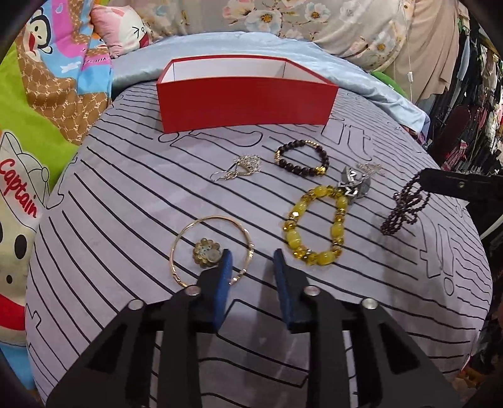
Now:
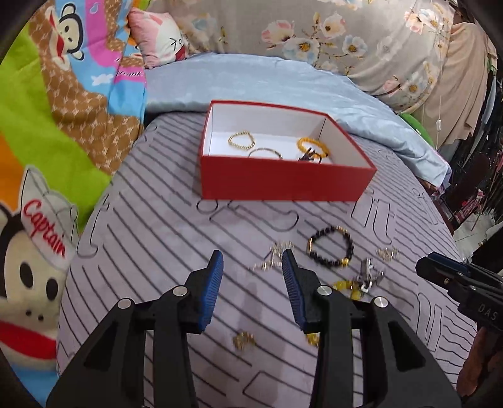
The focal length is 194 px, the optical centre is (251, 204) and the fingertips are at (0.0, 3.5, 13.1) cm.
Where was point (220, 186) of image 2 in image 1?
[180, 115]
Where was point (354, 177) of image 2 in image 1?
[317, 94]
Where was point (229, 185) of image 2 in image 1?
[189, 112]
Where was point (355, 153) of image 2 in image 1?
[317, 80]
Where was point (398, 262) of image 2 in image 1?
[384, 176]
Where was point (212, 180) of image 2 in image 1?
[170, 109]
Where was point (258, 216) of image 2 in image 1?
[220, 137]
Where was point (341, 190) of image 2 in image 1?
[305, 109]
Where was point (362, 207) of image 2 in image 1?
[333, 129]
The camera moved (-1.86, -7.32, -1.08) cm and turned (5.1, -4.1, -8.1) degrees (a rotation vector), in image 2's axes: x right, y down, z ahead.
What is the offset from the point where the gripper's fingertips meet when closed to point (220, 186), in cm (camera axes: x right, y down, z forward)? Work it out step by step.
In image 1: (180, 115)
Lens distortion: too large to triangulate
Depth by eye ~ 21.5 cm
Right of the camera = (x - centre x) * depth / focal length = (220 - 251) * 21.5 / 194 = -3.4 cm
Down from the camera = (y - centre y) * depth / focal length = (186 - 204) * 21.5 / 194 = -2.0 cm
Offset = (right, down, depth) - fingertips = (-3.4, -2.0, 21.5) - (0.0, 3.5, 13.1) = (-3.4, -5.5, 8.4) cm
Between the fingers? no
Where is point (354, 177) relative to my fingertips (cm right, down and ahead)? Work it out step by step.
In image 1: (317, 94)
Lens distortion: too large to triangulate
Depth by eye ~ 22.3 cm
Right of the camera ~ 13.3 cm
Down from the camera ~ -3.4 cm
Offset = (right, down, depth) - fingertips = (13.3, -3.4, 22.3) - (0.0, 3.5, 13.1) = (13.3, -6.9, 9.2) cm
Between the fingers? no
